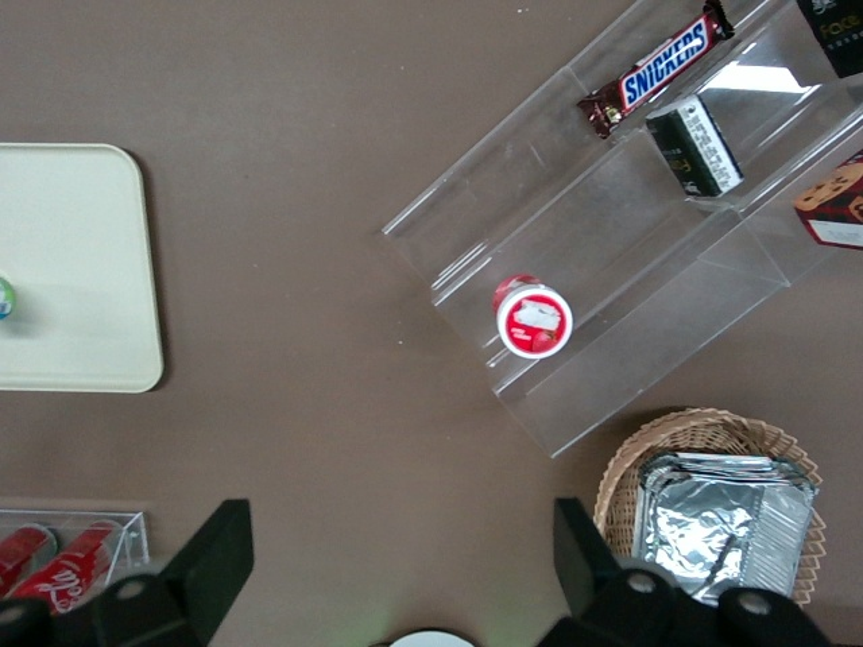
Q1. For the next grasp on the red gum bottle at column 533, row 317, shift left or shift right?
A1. right

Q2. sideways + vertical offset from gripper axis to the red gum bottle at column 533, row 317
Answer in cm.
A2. Right: 7.8 cm, up: 2.9 cm.

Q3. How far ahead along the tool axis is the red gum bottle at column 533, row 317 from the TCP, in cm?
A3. Roughly 23.3 cm.

